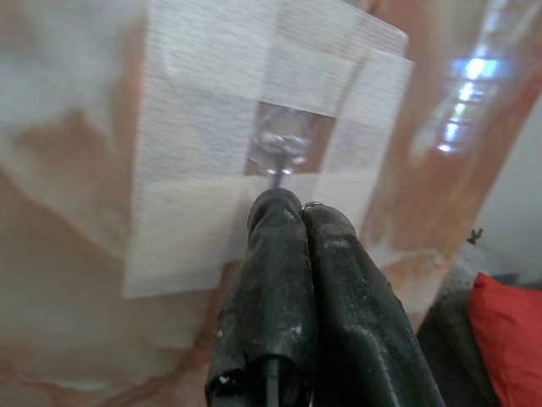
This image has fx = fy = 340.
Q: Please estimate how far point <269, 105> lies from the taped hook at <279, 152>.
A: 0.017m
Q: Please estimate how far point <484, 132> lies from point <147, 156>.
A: 0.164m
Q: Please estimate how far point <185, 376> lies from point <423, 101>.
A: 0.150m
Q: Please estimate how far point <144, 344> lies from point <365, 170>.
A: 0.109m
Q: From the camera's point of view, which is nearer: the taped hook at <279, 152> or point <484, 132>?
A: The taped hook at <279, 152>
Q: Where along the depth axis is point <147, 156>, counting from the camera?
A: 0.096m
